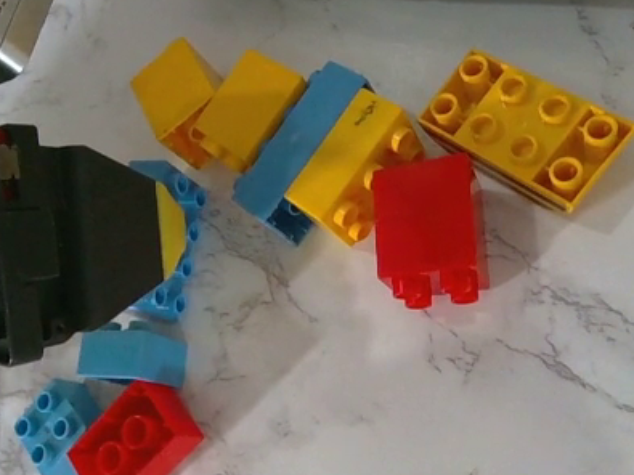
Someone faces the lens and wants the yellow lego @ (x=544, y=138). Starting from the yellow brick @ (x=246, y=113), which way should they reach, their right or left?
left

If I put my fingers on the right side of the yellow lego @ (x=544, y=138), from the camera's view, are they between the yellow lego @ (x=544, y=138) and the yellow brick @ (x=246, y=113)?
no

